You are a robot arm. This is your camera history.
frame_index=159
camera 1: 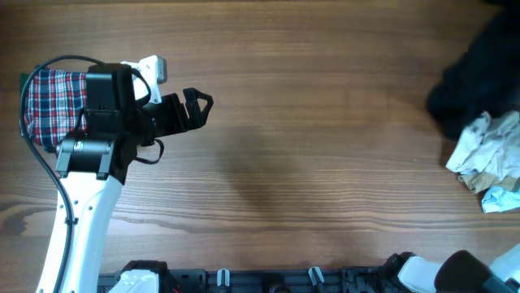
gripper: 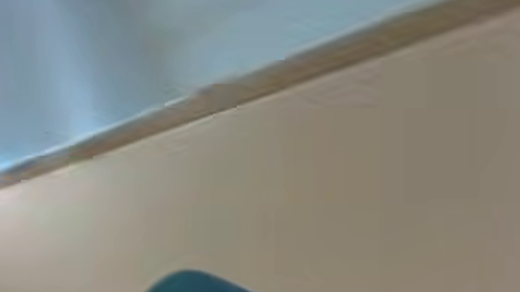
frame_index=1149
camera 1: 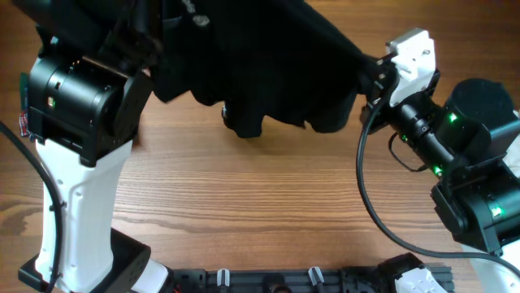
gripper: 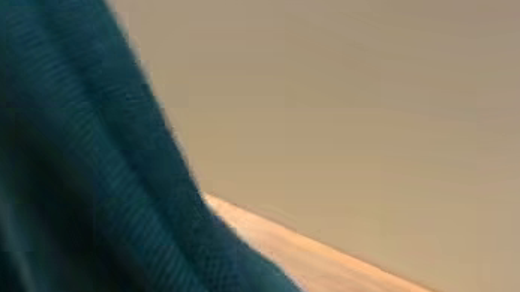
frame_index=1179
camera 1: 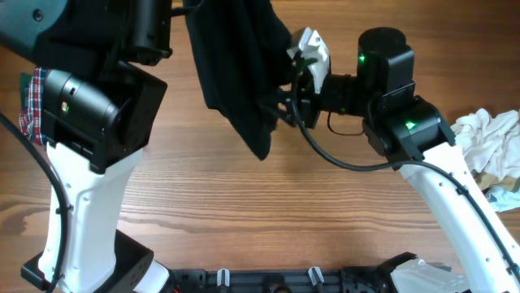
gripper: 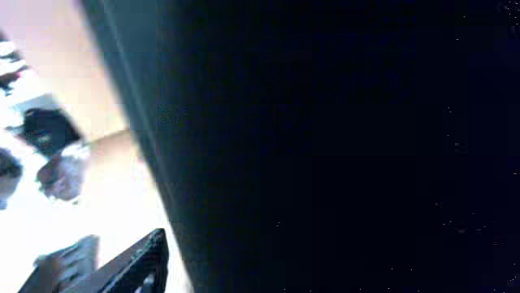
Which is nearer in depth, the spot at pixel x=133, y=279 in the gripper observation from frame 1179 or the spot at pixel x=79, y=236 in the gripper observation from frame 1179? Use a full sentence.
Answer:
Depth-wise, of the spot at pixel x=133, y=279 in the gripper observation from frame 1179 and the spot at pixel x=79, y=236 in the gripper observation from frame 1179, the nearer is the spot at pixel x=133, y=279 in the gripper observation from frame 1179.
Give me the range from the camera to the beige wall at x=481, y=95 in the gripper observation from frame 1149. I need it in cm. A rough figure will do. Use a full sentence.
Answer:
The distance between the camera and the beige wall at x=481, y=95 in the gripper observation from frame 1149 comes out to 49 cm.
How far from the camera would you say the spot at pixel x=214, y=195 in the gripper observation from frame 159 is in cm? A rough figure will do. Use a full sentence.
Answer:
By my estimate, the spot at pixel x=214, y=195 in the gripper observation from frame 159 is 61 cm from the camera.
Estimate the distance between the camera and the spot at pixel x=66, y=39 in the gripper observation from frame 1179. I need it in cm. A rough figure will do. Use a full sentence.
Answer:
The depth of the spot at pixel x=66, y=39 in the gripper observation from frame 1179 is 66 cm.
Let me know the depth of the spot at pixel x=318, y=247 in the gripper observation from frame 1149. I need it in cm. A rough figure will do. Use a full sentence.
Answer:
Seen from the camera, the spot at pixel x=318, y=247 in the gripper observation from frame 1149 lies at a depth of 71 cm.
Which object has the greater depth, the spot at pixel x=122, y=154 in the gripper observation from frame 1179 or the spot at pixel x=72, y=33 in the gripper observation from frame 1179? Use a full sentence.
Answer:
Ranking the spot at pixel x=122, y=154 in the gripper observation from frame 1179 and the spot at pixel x=72, y=33 in the gripper observation from frame 1179 by depth, the farther comes out as the spot at pixel x=122, y=154 in the gripper observation from frame 1179.
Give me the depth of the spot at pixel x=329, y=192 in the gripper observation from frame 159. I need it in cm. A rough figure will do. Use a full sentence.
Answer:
The estimated depth of the spot at pixel x=329, y=192 in the gripper observation from frame 159 from the camera is 52 cm.
